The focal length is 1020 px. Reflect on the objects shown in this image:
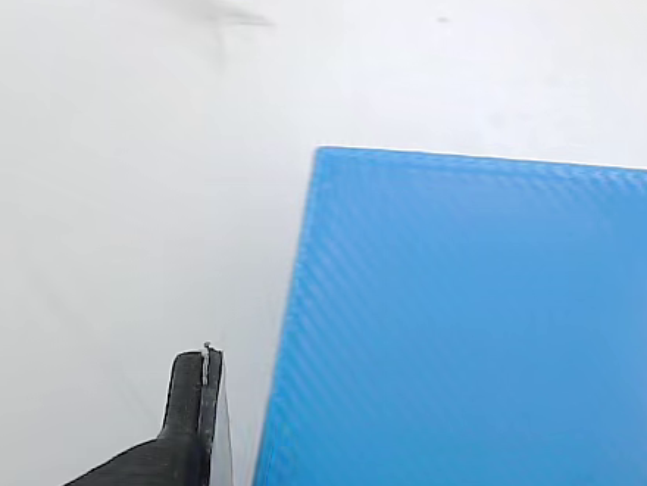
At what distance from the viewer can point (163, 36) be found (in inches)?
7.84

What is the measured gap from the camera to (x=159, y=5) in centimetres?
20.2

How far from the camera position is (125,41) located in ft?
0.659

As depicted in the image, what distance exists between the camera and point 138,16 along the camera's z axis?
202 mm

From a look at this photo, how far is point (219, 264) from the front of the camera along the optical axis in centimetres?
18.1
